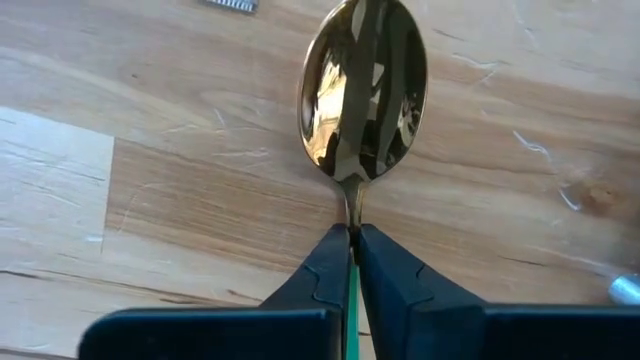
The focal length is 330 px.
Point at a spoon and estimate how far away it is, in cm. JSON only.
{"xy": [363, 95], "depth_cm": 9.2}
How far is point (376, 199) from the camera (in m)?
0.105
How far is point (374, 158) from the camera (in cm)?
9.7
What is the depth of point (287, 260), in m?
0.110
